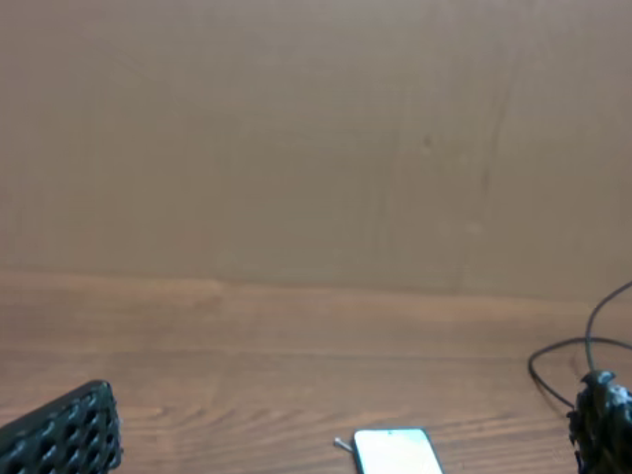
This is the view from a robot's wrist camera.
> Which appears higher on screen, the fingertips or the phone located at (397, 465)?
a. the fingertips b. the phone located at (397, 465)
a
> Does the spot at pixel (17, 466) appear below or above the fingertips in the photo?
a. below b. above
a
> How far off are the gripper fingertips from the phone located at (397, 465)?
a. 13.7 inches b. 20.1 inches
a
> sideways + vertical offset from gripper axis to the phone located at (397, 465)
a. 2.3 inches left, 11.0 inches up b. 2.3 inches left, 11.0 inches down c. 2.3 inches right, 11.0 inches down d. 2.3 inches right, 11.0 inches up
c
